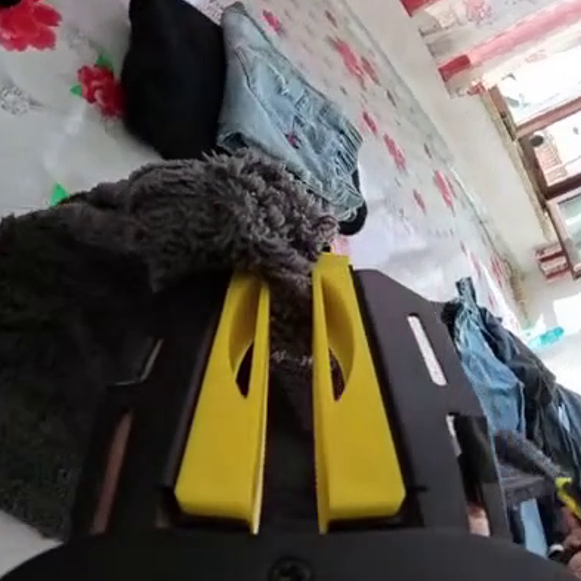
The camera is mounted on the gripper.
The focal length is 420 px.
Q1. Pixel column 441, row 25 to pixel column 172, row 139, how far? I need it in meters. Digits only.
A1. 1.56

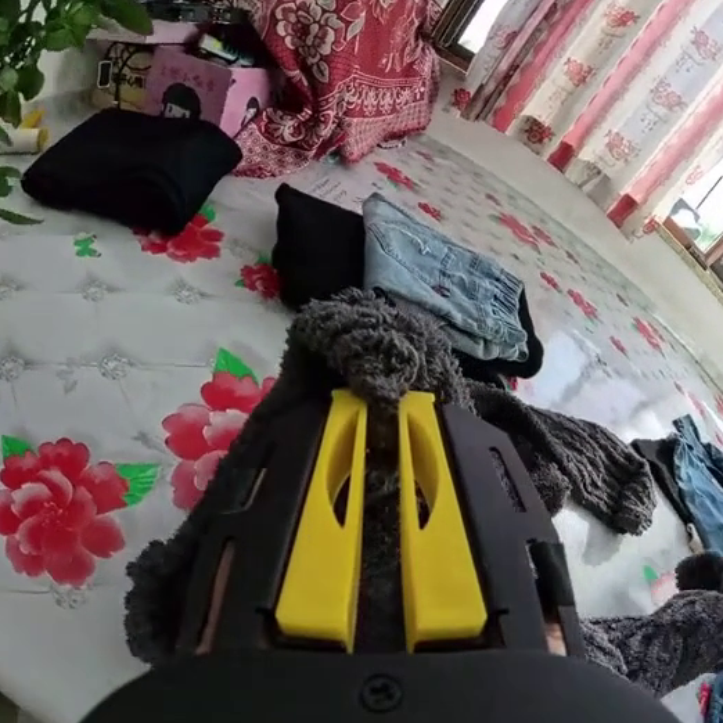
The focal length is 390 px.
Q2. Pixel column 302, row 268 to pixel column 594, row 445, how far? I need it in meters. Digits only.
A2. 0.54

